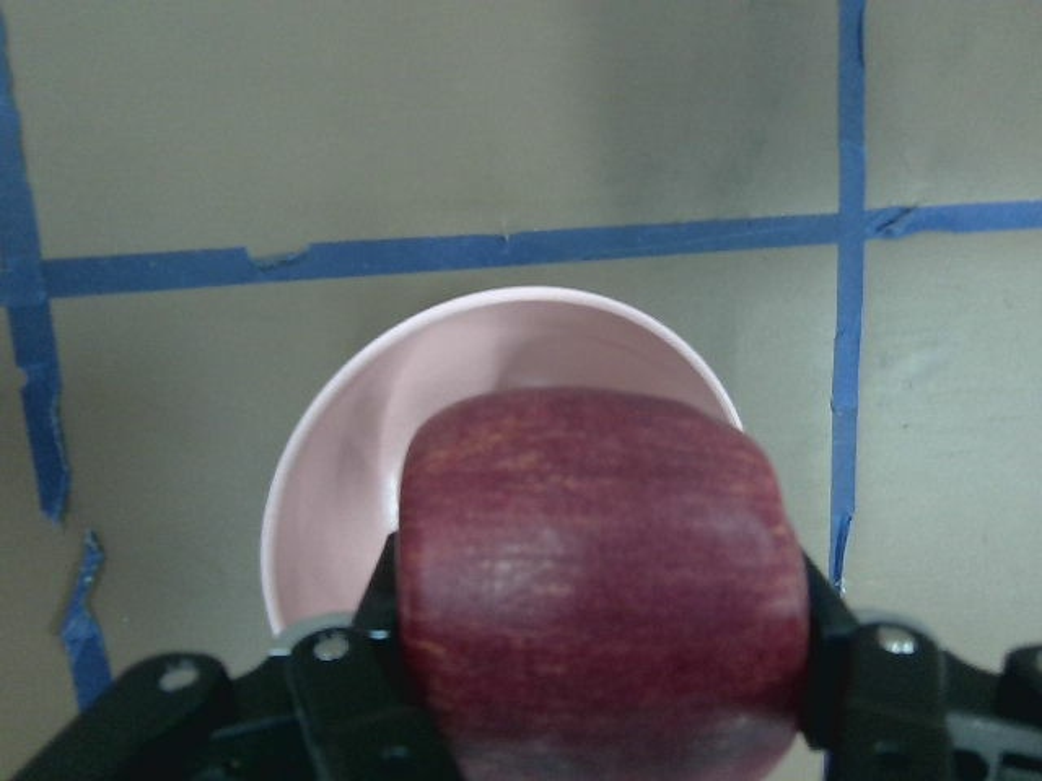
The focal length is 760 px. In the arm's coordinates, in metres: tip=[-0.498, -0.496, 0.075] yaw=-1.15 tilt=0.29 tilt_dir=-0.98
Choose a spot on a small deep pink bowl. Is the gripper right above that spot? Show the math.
Small deep pink bowl: at (508, 337)
Where the gripper would land: (589, 572)
Gap right in the picture ≈ 0.000 m
Gap up in the picture ≈ 0.043 m
Picture right, in the arm's axes = (cos(yaw), sin(yaw)) = (cos(-1.15), sin(-1.15)) = (0.408, -0.913)
Picture up, in the arm's axes = (-sin(yaw), cos(yaw)) = (0.913, 0.408)
Move = gap right × picture right + gap up × picture up = 0.000 × (0.408, -0.913) + 0.043 × (0.913, 0.408) = (0.039, 0.018) m
Target = tip + move = (-0.498, -0.496) + (0.039, 0.018) = (-0.459, -0.478) m
Length of the move = √(0.039² + 0.018²) = 0.043 m
Lined up (within 0.02 m)? 0.043 ≥ 0.02, so no
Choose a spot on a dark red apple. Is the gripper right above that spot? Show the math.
Dark red apple: at (603, 578)
Where the gripper would land: (589, 572)
Gap right in the picture ≈ -0.012 m
Gap up in the picture ≈ 0.017 m
Picture right, in the arm's axes = (cos(yaw), sin(yaw)) = (cos(-1.15), sin(-1.15)) = (0.408, -0.913)
Picture up, in the arm's axes = (-sin(yaw), cos(yaw)) = (0.913, 0.408)
Move = gap right × picture right + gap up × picture up = -0.012 × (0.408, -0.913) + 0.017 × (0.913, 0.408) = (0.011, 0.018) m
Target = tip + move = (-0.498, -0.496) + (0.011, 0.018) = (-0.487, -0.478) m
Length of the move = √(0.011² + 0.018²) = 0.021 m
Lined up (within 0.02 m)? 0.021 ≥ 0.02, so no
